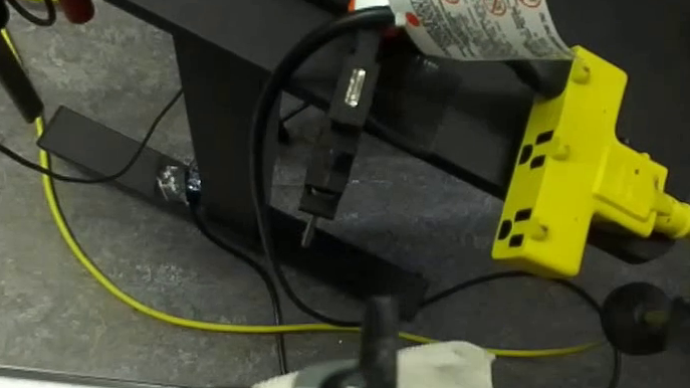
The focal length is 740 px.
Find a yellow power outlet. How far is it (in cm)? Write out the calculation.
Location: (566, 169)
Edges: (519, 149), (664, 191)
Apparent span = sqrt((664 - 519)^2 + (191 - 149)^2) = 151 px
Physical span: about 7.8 cm
Depth = focal length * physical span / apparent span = 740 * 7.8 / 151 = 38.2 cm
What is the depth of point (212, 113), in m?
0.778
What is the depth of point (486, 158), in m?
0.387
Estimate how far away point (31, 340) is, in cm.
113.0
